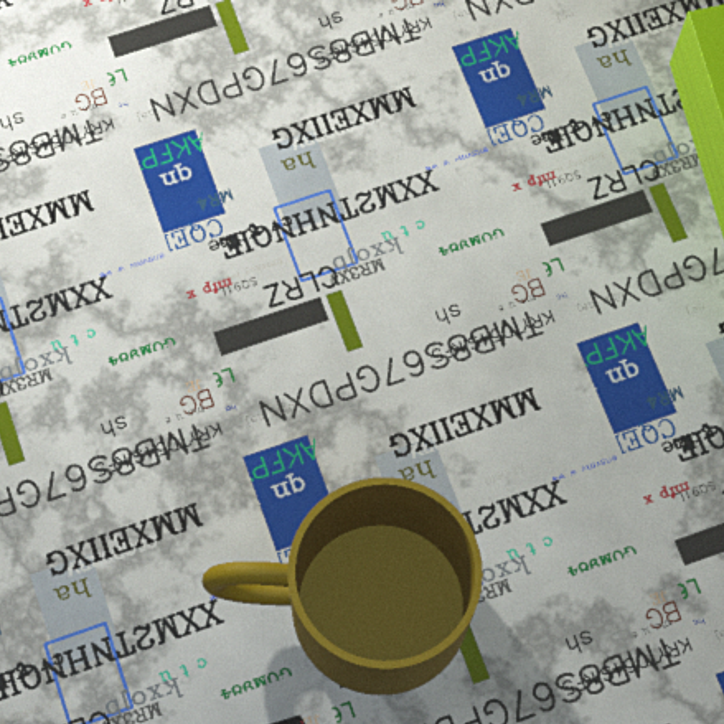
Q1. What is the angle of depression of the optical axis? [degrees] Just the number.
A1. 71

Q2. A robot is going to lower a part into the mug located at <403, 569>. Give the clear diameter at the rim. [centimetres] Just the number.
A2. 7

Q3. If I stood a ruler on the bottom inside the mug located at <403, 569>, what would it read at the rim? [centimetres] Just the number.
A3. 7

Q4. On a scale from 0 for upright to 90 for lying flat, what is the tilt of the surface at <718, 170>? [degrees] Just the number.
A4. 0

